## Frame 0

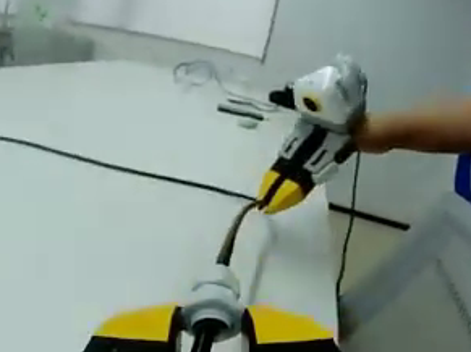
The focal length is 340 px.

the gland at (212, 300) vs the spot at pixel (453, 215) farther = The spot at pixel (453, 215)
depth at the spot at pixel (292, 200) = 39.4 centimetres
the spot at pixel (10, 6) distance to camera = 257.1 centimetres
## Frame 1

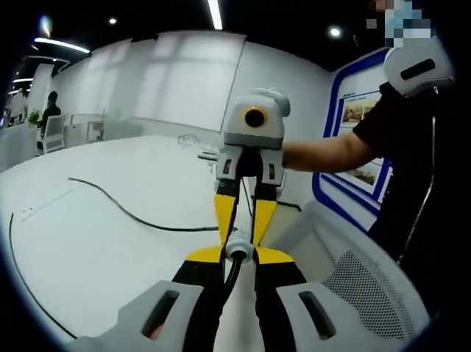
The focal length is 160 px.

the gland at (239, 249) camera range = 11.1 centimetres
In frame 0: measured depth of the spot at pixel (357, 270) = 181.8 centimetres
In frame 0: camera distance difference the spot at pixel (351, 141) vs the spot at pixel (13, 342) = 19.7 centimetres
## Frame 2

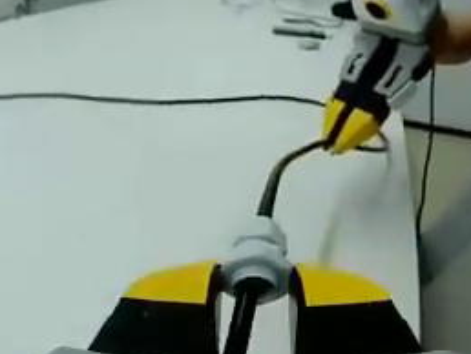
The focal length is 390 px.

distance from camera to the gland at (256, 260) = 12.0 centimetres
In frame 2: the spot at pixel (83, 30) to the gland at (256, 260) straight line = 106.8 centimetres
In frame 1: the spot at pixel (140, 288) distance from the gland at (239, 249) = 19.3 centimetres
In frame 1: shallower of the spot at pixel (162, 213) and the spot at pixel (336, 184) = The spot at pixel (162, 213)
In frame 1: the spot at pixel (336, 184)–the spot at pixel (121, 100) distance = 389.4 centimetres
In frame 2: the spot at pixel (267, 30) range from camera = 114.3 centimetres
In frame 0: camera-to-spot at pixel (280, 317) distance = 10.0 centimetres
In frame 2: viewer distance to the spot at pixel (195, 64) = 76.8 centimetres
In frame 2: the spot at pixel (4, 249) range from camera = 29.4 centimetres
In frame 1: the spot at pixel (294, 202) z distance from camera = 251.5 centimetres
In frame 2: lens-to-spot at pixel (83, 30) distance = 98.9 centimetres
